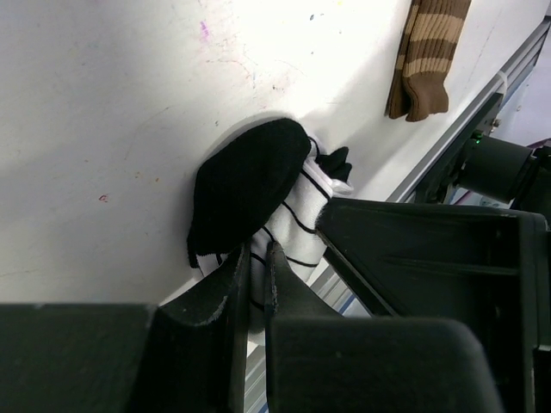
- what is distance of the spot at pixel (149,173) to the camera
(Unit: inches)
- Approx. 4.2 in
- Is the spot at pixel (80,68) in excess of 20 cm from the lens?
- No
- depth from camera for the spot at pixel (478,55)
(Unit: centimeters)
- Approx. 30.6 cm
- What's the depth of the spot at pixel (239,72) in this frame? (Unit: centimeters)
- Approx. 11.6 cm
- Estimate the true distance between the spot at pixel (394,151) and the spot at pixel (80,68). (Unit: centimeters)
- Approx. 22.0 cm
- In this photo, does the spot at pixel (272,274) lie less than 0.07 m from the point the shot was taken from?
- No
